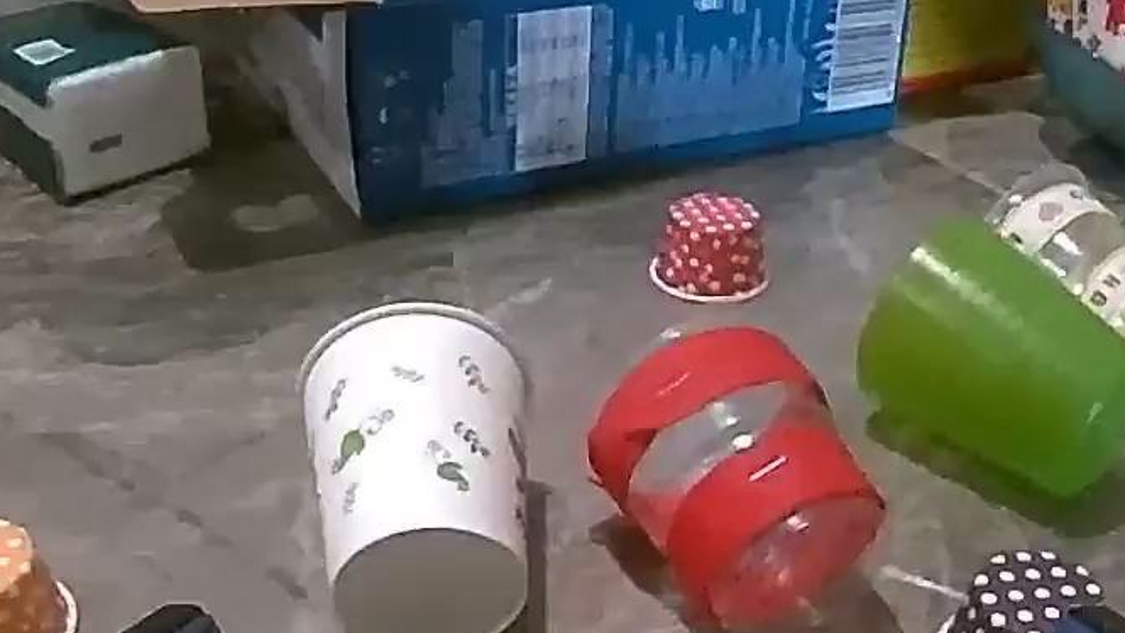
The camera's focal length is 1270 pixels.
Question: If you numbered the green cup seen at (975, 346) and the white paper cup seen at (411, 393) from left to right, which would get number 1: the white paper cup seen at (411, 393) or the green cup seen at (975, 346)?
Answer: the white paper cup

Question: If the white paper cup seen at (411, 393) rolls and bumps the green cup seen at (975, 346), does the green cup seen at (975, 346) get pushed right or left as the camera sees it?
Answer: right

